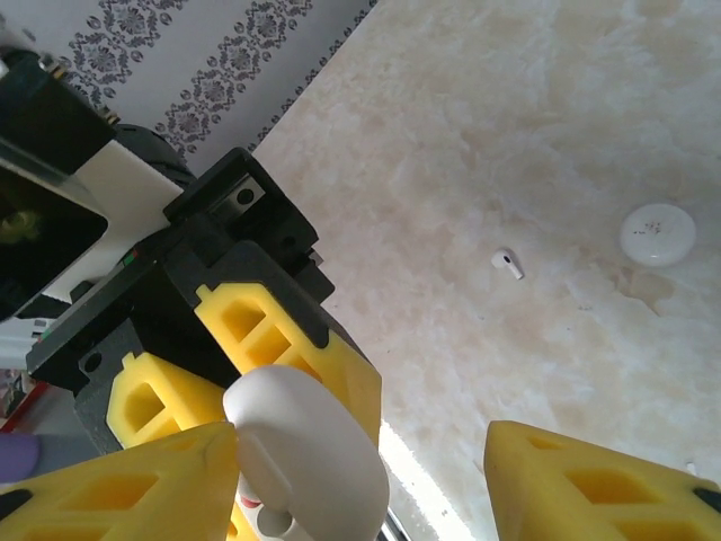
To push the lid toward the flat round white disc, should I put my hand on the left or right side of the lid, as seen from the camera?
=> Left.
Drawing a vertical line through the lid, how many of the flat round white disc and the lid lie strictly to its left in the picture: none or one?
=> None.
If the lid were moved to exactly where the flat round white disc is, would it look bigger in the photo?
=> No.
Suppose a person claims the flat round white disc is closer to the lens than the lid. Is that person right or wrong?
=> Wrong.
